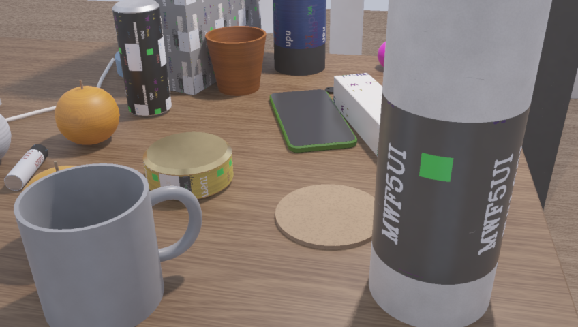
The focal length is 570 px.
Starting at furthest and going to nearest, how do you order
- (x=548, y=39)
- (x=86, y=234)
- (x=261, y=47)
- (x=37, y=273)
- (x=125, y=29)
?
(x=548, y=39), (x=261, y=47), (x=125, y=29), (x=37, y=273), (x=86, y=234)

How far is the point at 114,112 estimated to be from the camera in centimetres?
62.4

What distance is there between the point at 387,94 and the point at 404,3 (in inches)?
2.25

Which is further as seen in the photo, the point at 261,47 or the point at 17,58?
the point at 17,58

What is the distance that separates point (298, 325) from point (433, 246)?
0.360ft

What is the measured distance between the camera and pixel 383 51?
0.82 meters

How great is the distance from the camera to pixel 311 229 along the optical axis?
1.595 feet

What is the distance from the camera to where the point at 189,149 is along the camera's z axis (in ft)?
1.81

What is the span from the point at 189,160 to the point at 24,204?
0.571 ft

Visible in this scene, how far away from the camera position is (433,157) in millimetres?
329

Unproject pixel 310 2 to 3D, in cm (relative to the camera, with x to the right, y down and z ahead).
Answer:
(2.9, -21.8, 77.5)

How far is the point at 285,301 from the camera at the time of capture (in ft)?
1.36

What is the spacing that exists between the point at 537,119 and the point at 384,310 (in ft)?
5.86

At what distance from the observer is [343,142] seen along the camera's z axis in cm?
62.0

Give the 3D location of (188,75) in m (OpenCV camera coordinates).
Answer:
(-0.132, -0.115, 0.753)

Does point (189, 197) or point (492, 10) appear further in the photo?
point (189, 197)

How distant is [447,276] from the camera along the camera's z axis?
366 mm

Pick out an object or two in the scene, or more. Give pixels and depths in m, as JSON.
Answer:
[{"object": "mug", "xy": [101, 255], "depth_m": 0.357}, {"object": "coaster", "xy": [326, 216], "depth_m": 0.502}, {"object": "can", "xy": [142, 56], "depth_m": 0.661}]
